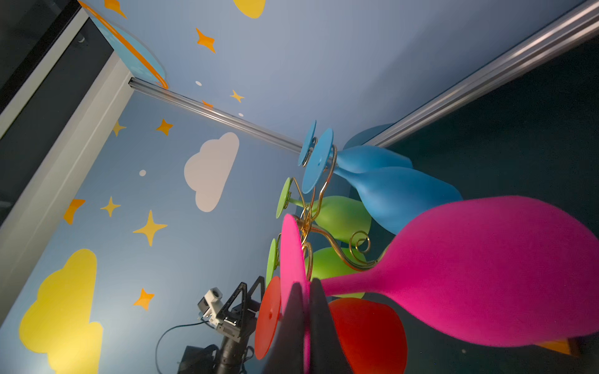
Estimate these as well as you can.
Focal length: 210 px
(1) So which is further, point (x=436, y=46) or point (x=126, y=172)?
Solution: Point (x=126, y=172).
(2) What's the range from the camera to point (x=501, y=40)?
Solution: 35.6 cm.
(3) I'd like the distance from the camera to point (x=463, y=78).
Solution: 43.6 cm.
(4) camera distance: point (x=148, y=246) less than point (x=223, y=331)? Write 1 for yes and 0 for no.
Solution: 0
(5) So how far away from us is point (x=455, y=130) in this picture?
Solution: 48.7 cm.
